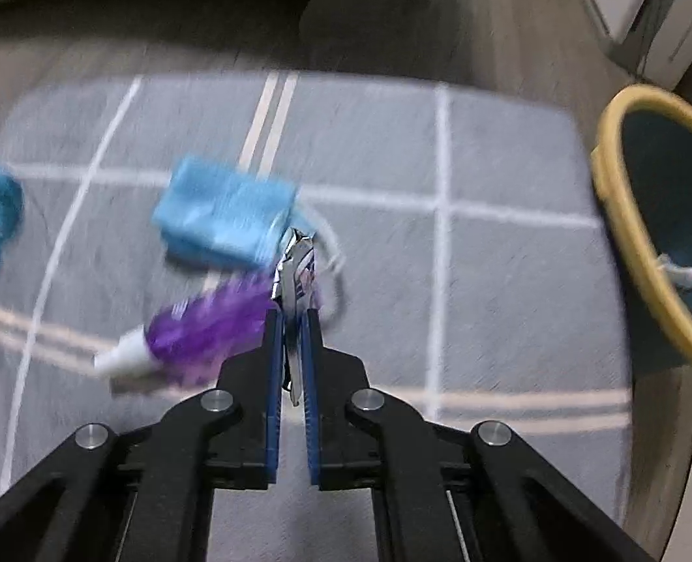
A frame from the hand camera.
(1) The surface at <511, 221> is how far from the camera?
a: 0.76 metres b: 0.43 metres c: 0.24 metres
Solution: c
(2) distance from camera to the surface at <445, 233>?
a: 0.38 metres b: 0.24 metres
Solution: b
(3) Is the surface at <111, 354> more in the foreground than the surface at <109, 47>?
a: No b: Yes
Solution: b
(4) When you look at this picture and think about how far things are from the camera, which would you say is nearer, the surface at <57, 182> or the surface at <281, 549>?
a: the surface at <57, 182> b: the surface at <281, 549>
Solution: b
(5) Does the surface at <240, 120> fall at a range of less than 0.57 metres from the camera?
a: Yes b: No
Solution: a
